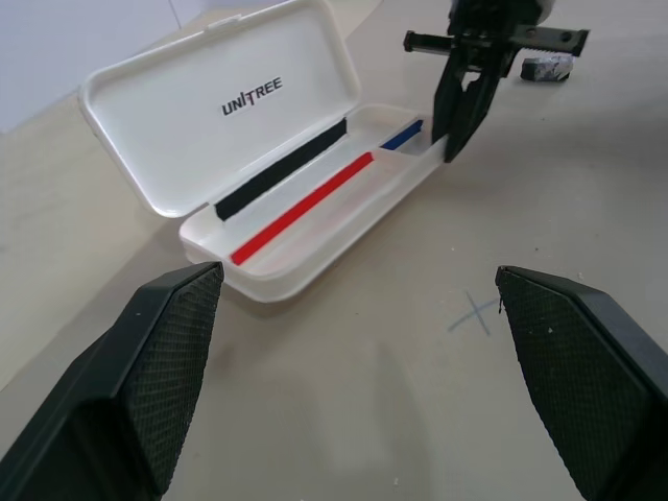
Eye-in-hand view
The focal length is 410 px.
How far does the camera sit from the surface at (468,126)?
272 millimetres
What distance is the surface at (146,137) from the camera at?
239 millimetres
Would you say the surface at (336,141) or the surface at (427,42) is farther from the camera?
the surface at (336,141)
How far back from the surface at (643,339) is the surface at (307,396) along the optical axis?
123 millimetres
